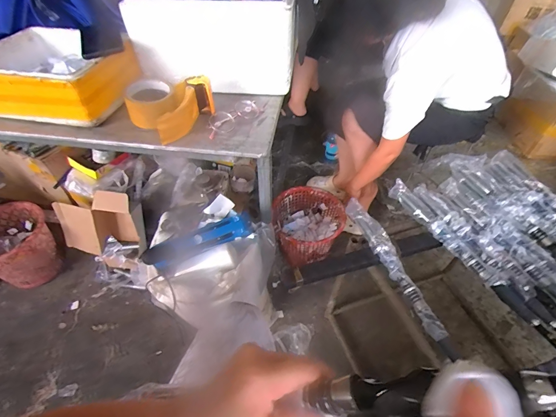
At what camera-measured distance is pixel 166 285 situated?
82.5cm

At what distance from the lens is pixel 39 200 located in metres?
1.387

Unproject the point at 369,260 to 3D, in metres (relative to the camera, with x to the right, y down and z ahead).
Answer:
(0.213, 0.122, 0.744)

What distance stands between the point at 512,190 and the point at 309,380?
2.846 feet

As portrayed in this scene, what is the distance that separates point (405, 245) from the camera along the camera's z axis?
0.761 m

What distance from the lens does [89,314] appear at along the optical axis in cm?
116.7

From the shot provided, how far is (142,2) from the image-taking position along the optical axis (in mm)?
537

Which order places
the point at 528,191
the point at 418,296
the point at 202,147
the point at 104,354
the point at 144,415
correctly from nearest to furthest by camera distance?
the point at 144,415 < the point at 202,147 < the point at 418,296 < the point at 528,191 < the point at 104,354

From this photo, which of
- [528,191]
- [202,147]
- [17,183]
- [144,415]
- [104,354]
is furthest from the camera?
[17,183]

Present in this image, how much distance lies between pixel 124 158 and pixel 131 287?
0.506 metres

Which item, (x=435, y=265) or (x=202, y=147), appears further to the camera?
(x=435, y=265)

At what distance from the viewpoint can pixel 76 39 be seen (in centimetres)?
68.9

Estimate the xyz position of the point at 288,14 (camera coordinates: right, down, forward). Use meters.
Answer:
(0.018, -0.352, 0.570)

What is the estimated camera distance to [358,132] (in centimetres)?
111.0

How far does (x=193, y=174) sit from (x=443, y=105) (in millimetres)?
919

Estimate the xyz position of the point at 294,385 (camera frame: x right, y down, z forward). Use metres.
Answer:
(0.012, 0.134, 0.239)

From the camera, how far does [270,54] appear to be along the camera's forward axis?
621mm

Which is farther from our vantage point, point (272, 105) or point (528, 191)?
point (528, 191)

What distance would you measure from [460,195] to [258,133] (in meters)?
0.589

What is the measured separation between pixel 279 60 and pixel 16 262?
1.171 metres

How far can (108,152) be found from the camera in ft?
3.719

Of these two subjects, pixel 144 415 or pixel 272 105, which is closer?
pixel 144 415

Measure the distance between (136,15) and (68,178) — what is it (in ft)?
2.565
